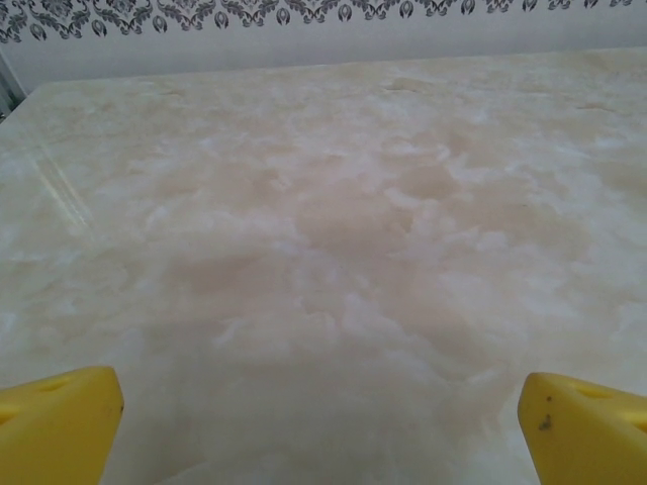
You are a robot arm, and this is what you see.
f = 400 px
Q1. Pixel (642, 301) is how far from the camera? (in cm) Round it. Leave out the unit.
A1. 20

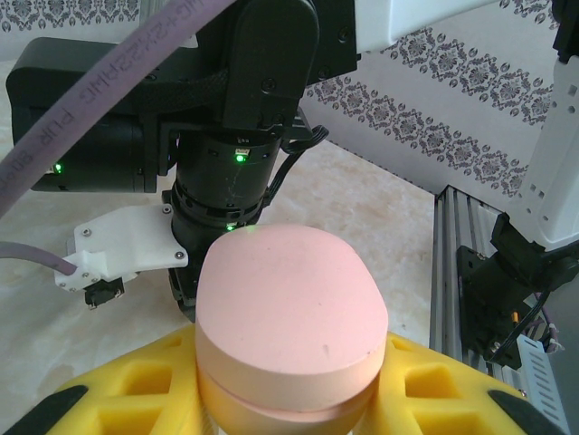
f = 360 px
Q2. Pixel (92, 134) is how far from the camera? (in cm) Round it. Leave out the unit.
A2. 16

